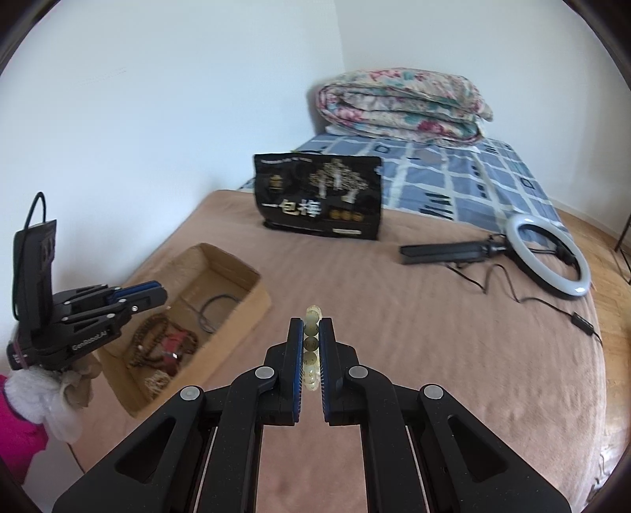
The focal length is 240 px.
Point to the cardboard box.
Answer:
(252,312)

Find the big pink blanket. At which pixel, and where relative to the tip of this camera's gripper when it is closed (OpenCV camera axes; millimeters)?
[434, 336], offset (162, 60, 150)

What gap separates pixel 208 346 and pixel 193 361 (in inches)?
1.00

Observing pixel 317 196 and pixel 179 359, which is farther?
pixel 317 196

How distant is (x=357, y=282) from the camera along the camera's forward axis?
1.201 feet

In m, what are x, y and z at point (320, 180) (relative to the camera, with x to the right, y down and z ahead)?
(0.017, -0.139, 0.398)

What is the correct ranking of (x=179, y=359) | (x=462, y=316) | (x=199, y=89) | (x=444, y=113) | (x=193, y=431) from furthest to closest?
(x=444, y=113) → (x=199, y=89) → (x=462, y=316) → (x=179, y=359) → (x=193, y=431)

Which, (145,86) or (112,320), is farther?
(145,86)

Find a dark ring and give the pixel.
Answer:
(215, 312)

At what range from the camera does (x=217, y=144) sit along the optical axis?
0.599m

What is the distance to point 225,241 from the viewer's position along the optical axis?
0.483 metres

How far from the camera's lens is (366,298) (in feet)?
1.122

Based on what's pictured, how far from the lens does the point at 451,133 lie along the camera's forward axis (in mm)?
763

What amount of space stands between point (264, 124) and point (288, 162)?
469 millimetres

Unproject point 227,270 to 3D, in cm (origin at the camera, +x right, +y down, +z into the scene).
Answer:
(-13.7, 1.4, 38.9)

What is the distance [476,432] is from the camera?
0.136 ft

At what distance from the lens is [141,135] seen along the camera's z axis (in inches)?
15.34

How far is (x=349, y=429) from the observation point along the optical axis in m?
0.215

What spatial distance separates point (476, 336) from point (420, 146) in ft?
2.661

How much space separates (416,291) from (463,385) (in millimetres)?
157
